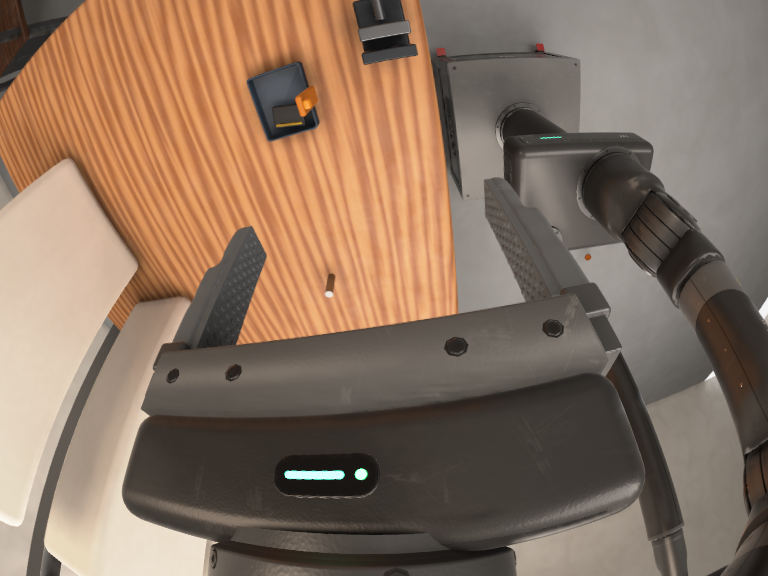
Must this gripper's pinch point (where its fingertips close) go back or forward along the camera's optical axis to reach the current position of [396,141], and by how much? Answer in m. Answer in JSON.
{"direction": "forward", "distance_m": 0.320}

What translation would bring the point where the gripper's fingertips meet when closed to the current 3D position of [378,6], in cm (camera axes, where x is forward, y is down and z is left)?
(13.3, -29.4, -0.2)

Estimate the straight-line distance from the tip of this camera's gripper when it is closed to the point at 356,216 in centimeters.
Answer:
42.5

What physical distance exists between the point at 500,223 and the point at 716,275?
398mm

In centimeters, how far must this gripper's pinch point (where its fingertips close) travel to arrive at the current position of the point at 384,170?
38.7

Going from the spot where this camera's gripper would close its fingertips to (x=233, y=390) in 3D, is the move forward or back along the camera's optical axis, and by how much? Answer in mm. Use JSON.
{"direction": "back", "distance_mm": 85}

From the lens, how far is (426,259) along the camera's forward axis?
0.632 m

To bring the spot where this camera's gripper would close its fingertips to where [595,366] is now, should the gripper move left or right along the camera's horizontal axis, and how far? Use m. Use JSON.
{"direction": "right", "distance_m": 0.049}

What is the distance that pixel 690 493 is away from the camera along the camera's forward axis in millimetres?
2400

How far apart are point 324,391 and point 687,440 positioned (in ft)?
18.608

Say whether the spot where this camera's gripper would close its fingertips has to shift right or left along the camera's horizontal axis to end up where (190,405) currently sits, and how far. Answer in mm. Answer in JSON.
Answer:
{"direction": "left", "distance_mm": 37}

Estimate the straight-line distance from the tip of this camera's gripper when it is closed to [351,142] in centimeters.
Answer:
37.5

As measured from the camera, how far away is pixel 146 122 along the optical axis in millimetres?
408

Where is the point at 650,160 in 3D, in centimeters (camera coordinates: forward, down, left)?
(48.9, -26.4, -55.2)

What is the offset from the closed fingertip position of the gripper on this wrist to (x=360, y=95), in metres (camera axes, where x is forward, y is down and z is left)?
(0.269, -0.245, 0.026)

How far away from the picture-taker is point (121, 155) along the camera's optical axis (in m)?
0.439

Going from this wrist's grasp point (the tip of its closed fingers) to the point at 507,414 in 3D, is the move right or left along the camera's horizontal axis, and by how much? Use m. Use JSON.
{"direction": "right", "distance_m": 0.029}

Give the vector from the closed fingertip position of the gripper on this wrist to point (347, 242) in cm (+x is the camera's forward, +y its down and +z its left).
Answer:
(45.0, -5.1, 5.9)

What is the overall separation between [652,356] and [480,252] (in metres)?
2.627

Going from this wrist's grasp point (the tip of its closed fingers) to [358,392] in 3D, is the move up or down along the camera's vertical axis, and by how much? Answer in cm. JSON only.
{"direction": "down", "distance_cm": 5.3}
